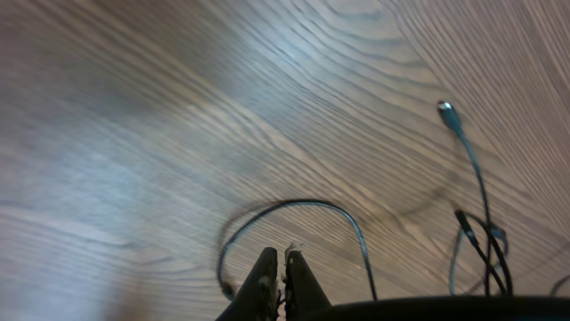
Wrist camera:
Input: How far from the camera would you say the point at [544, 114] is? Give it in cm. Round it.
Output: Depth: 31 centimetres.
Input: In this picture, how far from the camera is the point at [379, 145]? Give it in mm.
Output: Its depth is about 277 millimetres.
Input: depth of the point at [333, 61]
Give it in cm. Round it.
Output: Around 23 centimetres.
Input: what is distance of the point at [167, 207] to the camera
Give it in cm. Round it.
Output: Its depth is about 25 centimetres.
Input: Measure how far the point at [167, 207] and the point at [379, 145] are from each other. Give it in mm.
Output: ~203 millimetres
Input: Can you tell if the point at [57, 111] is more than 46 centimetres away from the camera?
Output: no
